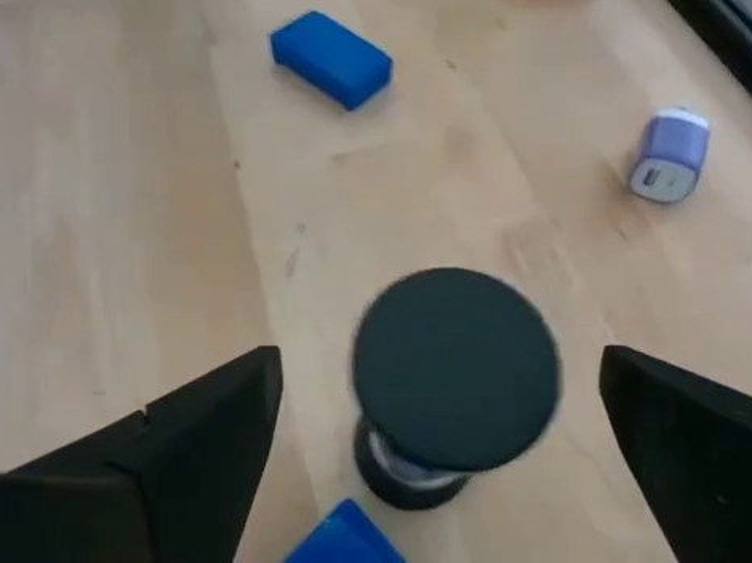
Would denying that the black top cap at x=458, y=371 is to the right of the purple-and-white plug be a mistake?
no
To tow the purple-and-white plug farther from the black top cap at x=458, y=371, which way should the robot drag it, left or right?
right
Suppose a haze effect is added that grows stronger toward the top of the picture; which of the purple-and-white plug or the black top cap at x=458, y=371 looks hazier?
the purple-and-white plug
